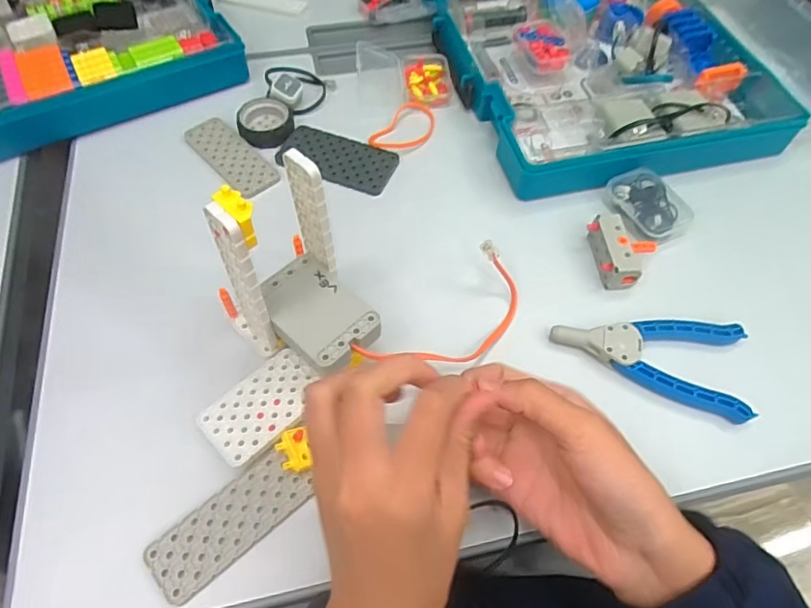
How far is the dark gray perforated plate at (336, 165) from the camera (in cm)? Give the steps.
Edge pixels: (283, 143), (390, 178)
Physical span ≈ 9.7 cm
Span in the image = √((390 − 283)² + (178 − 143)²) = 113 px
Focal length ≈ 540 px
Depth = focal length × physical span ÷ span in the image = 540 × 9.7 ÷ 113 = 46.4 cm
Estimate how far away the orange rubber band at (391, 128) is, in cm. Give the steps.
Edge pixels: (423, 103), (378, 148)
Physical span ≈ 5.7 cm
Span in the image = √((423 − 378)² + (148 − 103)²) = 64 px
Depth = focal length × physical span ÷ span in the image = 540 × 5.7 ÷ 64 = 48.1 cm
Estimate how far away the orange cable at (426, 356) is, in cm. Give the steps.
Edge pixels: (353, 360), (496, 249)
Physical span ≈ 12.3 cm
Span in the image = √((496 − 353)² + (360 − 249)²) = 181 px
Depth = focal length × physical span ÷ span in the image = 540 × 12.3 ÷ 181 = 36.7 cm
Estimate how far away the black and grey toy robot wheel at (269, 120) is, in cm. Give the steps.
Edge pixels: (236, 122), (294, 122)
Physical span ≈ 5.2 cm
Span in the image = 294 − 236 = 58 px
Depth = focal length × physical span ÷ span in the image = 540 × 5.2 ÷ 58 = 48.4 cm
